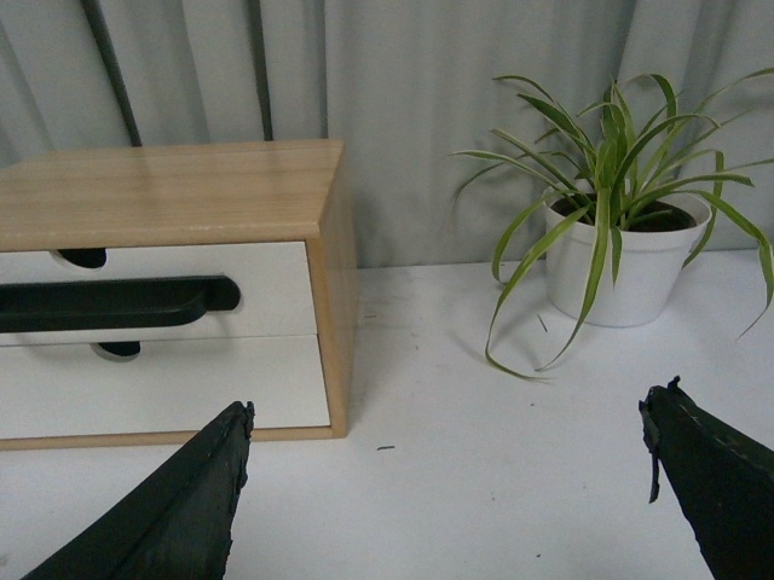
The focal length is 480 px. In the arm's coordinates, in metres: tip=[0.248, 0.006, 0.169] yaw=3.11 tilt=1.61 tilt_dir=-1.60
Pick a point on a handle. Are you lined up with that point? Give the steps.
Handle: pixel (115, 303)
Where the gripper would land, going straight down: below the picture
Error right in the picture ≈ -0.201 m
Error up in the picture ≈ 0.212 m
Picture right, in the arm's axes = (cos(yaw), sin(yaw)) = (cos(3.11), sin(3.11)) = (-1.000, 0.032)
Picture up, in the arm's axes = (-sin(yaw), cos(yaw)) = (-0.032, -1.000)
Move = error right × picture right + error up × picture up = -0.201 × (-1.000, 0.032) + 0.212 × (-0.032, -1.000) = (0.194, -0.218) m
New position = tip + move = (0.248, 0.006) + (0.194, -0.218) = (0.442, -0.212) m
Distance to move = √(0.194² + (-0.218)²) = 0.292 m
Lined up (within 0.02 m)? 0.292 ≥ 0.02, so no
